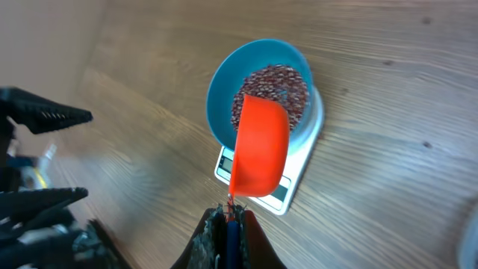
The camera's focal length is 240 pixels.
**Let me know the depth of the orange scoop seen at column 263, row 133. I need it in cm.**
About 12.6 cm.

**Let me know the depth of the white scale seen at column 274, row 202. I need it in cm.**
About 38.4 cm.

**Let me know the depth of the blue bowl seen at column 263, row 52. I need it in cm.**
About 36.7 cm.

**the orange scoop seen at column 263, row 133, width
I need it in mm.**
About 28 mm.

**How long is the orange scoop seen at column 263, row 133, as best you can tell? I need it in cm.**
About 5.3 cm.

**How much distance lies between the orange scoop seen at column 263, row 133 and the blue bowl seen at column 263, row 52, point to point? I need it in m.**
About 0.272 m.

